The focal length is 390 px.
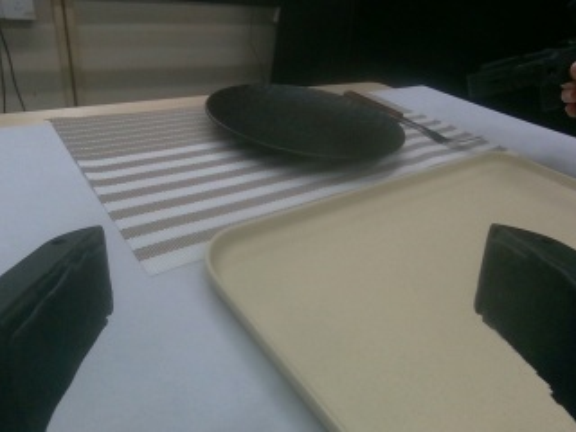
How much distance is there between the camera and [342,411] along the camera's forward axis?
0.163m

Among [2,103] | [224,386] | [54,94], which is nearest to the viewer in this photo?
[224,386]

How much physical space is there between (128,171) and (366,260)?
0.630ft

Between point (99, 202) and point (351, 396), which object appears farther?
point (99, 202)

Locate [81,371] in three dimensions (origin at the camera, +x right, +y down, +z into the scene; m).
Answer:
(-0.087, 0.066, 0.156)

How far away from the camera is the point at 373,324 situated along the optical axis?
0.681 feet

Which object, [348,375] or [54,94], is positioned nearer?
[348,375]

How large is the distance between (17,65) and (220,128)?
1144 millimetres

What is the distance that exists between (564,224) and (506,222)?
0.182ft

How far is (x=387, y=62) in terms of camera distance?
134.3 centimetres

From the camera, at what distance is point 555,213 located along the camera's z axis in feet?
1.174

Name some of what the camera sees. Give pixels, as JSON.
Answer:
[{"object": "wall socket", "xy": [0, 8]}]

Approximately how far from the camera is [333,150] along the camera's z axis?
0.379m

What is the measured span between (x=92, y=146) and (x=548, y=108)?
0.441m

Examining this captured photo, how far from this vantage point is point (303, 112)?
0.457 metres

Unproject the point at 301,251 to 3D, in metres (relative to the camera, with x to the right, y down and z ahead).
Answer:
(0.008, 0.022, 0.249)

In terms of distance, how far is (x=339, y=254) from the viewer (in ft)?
0.832

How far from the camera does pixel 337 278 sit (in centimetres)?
23.4
